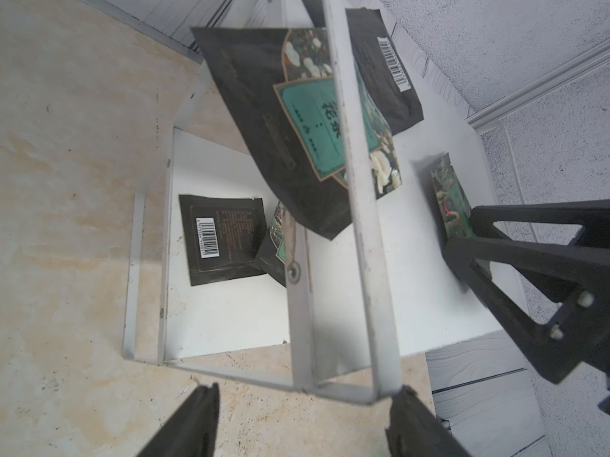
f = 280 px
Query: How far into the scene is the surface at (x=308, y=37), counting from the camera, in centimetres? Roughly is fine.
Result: 12
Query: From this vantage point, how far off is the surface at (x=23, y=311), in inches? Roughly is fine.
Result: 11
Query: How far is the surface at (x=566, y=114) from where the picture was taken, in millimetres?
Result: 652
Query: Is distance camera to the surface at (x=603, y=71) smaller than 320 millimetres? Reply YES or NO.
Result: NO.
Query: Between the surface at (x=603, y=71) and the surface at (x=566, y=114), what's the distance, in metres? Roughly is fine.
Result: 0.09
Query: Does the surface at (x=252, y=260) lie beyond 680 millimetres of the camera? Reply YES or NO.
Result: NO.
